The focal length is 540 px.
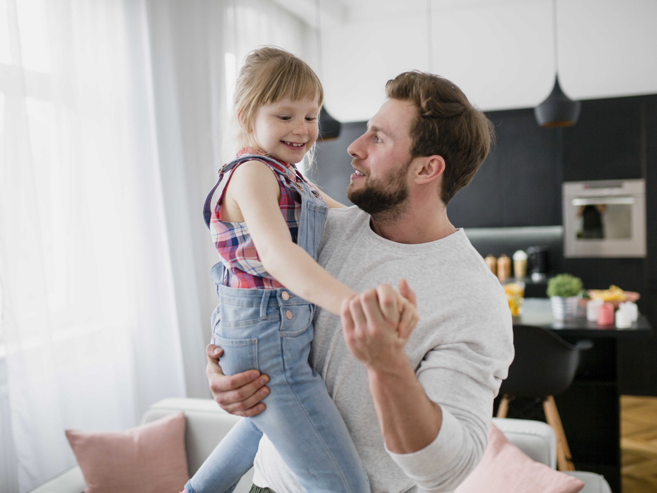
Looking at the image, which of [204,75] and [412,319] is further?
[204,75]

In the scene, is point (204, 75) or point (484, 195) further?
point (484, 195)

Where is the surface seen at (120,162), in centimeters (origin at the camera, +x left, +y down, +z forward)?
(113, -46, 297)

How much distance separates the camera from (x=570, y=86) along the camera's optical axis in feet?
17.6

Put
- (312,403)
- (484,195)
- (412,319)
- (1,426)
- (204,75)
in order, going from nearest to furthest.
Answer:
1. (412,319)
2. (312,403)
3. (1,426)
4. (204,75)
5. (484,195)

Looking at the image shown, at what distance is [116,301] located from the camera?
9.74 feet

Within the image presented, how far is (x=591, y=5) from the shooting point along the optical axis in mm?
5202

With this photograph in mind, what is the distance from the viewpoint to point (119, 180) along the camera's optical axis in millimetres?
2954

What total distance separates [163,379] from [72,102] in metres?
1.67

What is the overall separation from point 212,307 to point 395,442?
3.04 m

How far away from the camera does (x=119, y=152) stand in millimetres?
2954

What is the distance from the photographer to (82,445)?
2.22 m

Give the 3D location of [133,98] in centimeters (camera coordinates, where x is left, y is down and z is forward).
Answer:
(110, -83, 307)

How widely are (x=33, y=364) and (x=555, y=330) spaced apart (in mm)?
2600

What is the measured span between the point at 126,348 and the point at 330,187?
10.3 ft

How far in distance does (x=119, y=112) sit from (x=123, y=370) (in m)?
1.42

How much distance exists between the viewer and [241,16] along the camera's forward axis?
4237 millimetres

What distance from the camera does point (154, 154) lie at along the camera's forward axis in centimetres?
324

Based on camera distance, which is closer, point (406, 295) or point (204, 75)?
point (406, 295)

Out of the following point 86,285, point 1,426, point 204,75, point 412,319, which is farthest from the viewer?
point 204,75

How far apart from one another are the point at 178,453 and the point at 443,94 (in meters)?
1.88

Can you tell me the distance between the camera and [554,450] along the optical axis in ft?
7.04

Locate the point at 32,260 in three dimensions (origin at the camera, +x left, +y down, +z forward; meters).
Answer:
(1.31, 0.06, 2.41)
